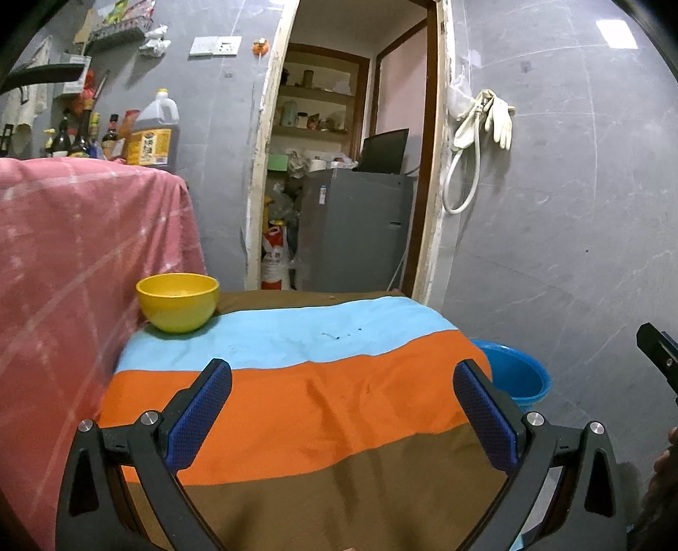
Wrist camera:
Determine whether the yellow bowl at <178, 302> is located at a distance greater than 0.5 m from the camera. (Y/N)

N

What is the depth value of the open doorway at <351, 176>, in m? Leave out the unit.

1.242

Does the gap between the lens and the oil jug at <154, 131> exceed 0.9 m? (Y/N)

N

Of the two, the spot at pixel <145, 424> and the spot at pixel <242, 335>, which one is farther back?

spot at pixel <242, 335>

